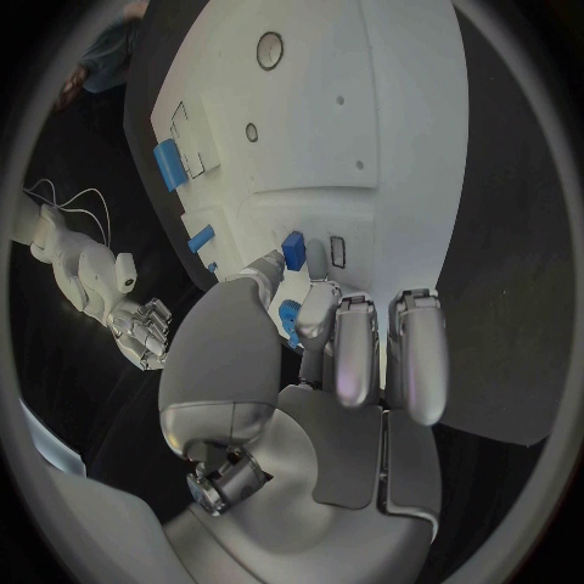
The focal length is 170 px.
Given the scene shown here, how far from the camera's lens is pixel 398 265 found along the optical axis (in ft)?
0.356

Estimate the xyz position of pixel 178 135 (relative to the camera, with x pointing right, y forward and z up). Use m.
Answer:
(-0.138, 0.133, 0.151)

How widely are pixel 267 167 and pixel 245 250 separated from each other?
0.106 meters

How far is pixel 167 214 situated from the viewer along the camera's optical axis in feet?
1.015

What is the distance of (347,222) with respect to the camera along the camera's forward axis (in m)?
0.109

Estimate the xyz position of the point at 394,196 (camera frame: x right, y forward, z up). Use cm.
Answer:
(6.1, 8.4, 4.8)

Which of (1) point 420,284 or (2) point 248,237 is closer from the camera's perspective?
(1) point 420,284

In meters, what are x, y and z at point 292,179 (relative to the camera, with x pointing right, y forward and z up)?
(-0.001, 0.109, 0.066)

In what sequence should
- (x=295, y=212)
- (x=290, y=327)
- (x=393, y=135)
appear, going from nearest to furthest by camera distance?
(x=393, y=135) < (x=295, y=212) < (x=290, y=327)

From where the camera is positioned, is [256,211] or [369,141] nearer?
[369,141]

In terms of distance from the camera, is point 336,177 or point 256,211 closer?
point 336,177

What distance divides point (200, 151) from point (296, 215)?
113mm

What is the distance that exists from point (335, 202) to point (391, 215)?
0.128 ft

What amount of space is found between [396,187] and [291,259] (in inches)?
3.41

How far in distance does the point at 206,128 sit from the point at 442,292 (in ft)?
0.794

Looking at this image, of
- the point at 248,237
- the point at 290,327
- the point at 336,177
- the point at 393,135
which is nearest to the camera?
the point at 393,135

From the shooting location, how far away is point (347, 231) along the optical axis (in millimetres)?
113

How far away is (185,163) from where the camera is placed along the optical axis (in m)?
0.159

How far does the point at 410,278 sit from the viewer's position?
107 mm

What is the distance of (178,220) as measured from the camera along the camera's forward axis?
0.299 meters

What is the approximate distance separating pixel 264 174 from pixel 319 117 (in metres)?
0.058

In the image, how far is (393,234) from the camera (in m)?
0.098

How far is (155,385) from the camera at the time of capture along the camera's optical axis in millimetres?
583
